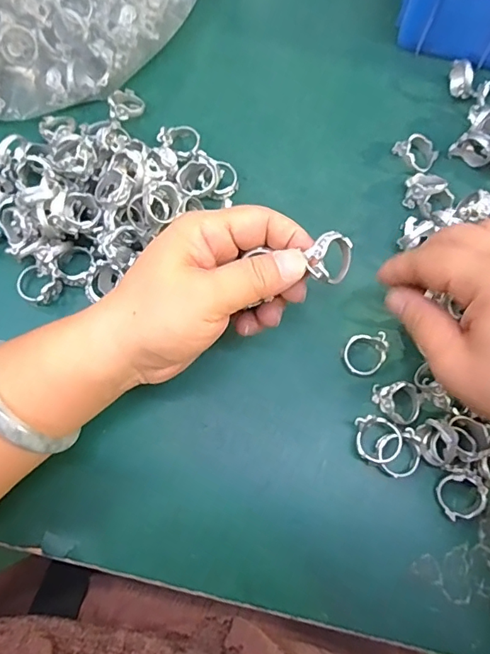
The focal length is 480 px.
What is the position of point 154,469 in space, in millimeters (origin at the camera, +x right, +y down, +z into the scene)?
(-53, 83, 279)

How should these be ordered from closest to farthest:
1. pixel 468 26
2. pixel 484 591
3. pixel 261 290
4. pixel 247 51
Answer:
pixel 261 290
pixel 484 591
pixel 468 26
pixel 247 51

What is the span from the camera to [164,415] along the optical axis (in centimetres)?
28.8

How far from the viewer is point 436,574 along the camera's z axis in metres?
0.270

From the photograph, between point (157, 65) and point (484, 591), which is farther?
point (157, 65)

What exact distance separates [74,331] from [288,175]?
19.3 centimetres

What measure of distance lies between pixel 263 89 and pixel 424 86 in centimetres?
11.9

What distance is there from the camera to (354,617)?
0.263 meters

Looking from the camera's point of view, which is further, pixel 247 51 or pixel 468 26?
pixel 247 51

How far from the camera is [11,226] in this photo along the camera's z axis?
306 mm

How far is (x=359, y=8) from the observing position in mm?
378

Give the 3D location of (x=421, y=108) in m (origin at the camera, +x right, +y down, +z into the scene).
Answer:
(0.129, -0.160, 0.352)

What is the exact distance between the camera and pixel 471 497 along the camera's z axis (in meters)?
0.280

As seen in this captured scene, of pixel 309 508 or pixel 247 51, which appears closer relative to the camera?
pixel 309 508

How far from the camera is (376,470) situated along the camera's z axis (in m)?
0.282

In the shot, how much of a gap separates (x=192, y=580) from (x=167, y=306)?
0.157 m

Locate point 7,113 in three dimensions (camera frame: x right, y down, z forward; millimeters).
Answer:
(-166, -149, 335)

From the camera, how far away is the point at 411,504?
0.278 metres

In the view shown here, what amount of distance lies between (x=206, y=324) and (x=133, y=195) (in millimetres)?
118

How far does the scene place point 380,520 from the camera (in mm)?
277

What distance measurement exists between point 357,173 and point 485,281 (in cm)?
16.5

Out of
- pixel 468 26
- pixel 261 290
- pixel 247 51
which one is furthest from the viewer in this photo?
pixel 247 51

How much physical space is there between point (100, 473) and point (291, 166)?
0.790 ft
